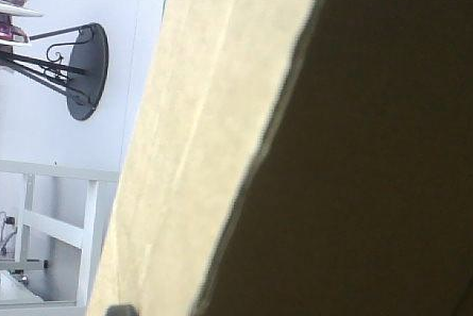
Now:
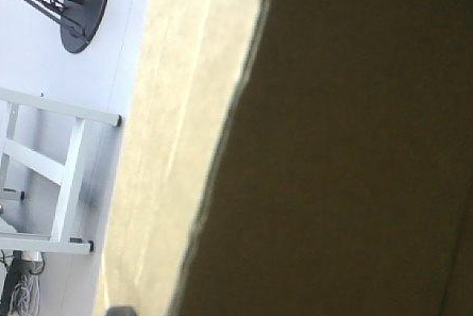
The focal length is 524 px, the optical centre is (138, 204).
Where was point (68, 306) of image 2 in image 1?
out of view
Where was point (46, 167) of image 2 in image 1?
[65, 233]
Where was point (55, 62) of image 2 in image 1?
[64, 130]
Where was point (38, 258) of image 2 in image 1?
out of view
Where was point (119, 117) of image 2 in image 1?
hidden
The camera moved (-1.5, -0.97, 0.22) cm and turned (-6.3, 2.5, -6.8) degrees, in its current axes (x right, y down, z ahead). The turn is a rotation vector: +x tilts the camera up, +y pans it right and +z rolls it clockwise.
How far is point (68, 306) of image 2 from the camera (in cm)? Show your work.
In image 1: out of view, so can't triangulate
Depth ~ 267.2 cm
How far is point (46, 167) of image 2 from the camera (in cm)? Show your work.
In image 1: (65, 233)
Lens distortion: small
Without the rotation = (65, 233) rotated by (6.3, -2.5, 6.8) degrees = (42, 165)
Shift in x = 42 - 46 = -4 px, too small to triangulate
Depth ~ 275.0 cm
